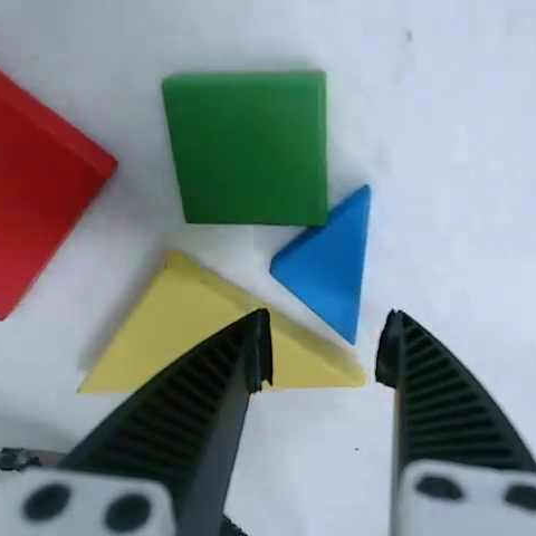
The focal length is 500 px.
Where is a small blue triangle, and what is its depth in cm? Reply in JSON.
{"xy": [328, 262], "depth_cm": 13.0}
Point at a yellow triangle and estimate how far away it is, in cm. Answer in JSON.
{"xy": [194, 328], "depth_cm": 14.8}
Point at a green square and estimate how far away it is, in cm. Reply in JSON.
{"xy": [247, 146], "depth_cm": 11.5}
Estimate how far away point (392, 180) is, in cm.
12.5
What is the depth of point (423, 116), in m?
0.12
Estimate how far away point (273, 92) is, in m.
0.11
